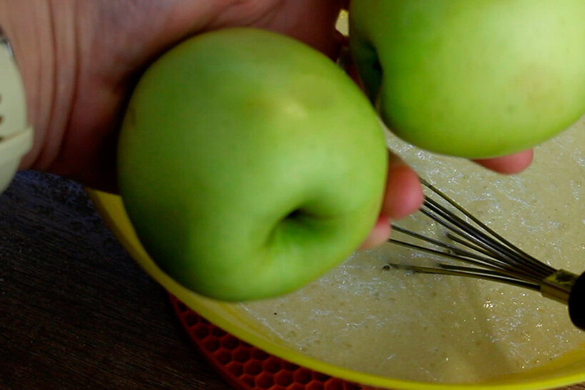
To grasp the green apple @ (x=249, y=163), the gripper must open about 2.9 in.
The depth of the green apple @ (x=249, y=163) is 9.9 in.
